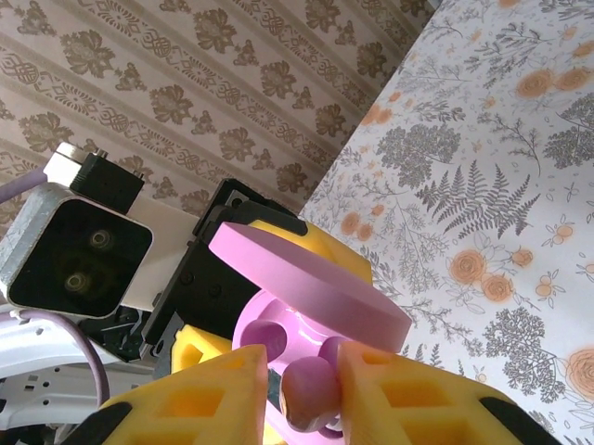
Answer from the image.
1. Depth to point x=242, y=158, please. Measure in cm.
approximately 70.5 cm
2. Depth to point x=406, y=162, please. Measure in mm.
approximately 548 mm
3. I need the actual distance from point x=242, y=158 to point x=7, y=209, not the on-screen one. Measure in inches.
approximately 15.8 in
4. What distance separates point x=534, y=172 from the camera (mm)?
approximately 392 mm
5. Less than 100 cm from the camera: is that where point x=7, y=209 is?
yes
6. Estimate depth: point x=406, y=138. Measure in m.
approximately 0.567 m
